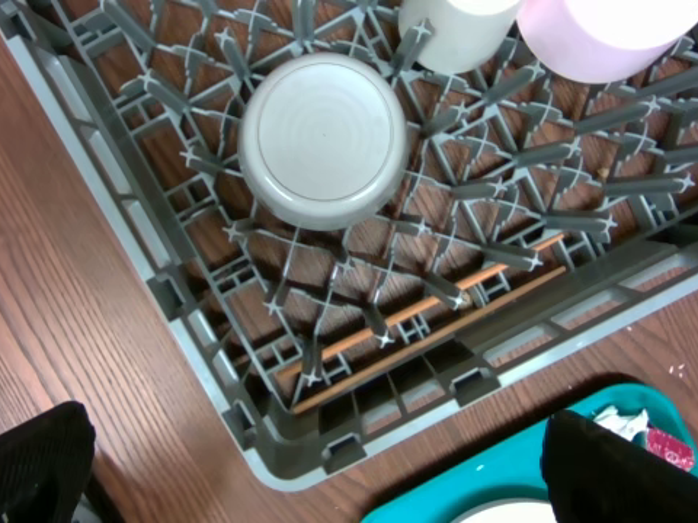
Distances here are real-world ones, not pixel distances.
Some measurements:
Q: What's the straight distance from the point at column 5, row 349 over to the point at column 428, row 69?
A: approximately 408 mm
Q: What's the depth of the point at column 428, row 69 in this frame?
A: approximately 345 mm
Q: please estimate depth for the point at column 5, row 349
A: approximately 377 mm
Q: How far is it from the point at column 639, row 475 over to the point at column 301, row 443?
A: approximately 291 mm
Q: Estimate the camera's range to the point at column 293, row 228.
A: approximately 367 mm
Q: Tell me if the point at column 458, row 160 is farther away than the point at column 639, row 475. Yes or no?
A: yes
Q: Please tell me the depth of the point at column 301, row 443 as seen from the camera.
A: approximately 334 mm
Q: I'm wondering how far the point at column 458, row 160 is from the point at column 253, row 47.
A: approximately 178 mm
